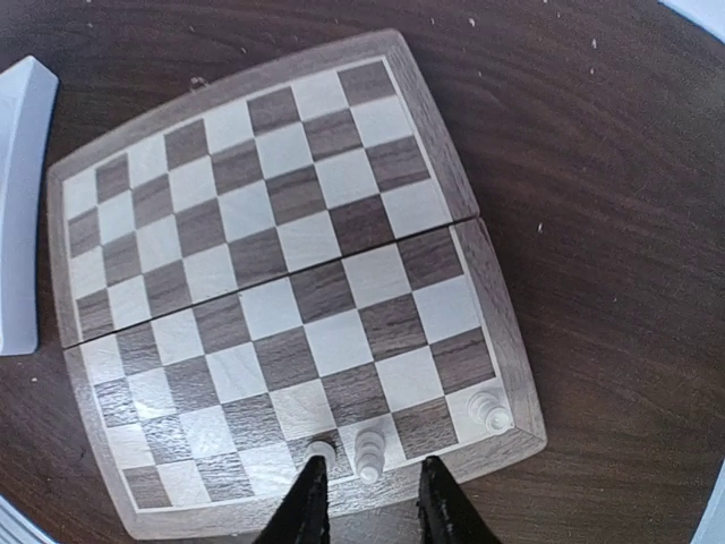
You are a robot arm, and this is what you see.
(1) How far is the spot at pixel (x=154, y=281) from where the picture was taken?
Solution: Around 210 mm
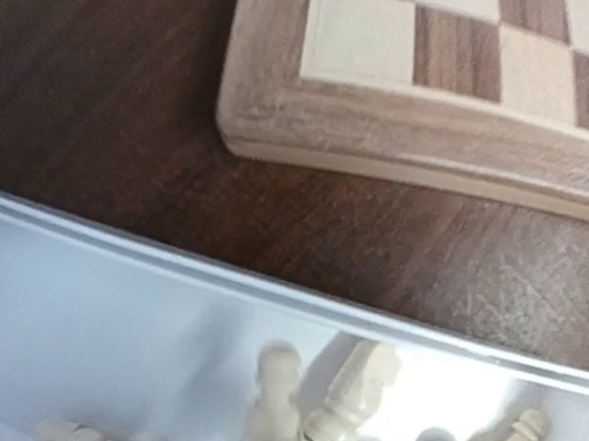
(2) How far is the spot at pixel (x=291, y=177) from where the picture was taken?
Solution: Around 146 mm
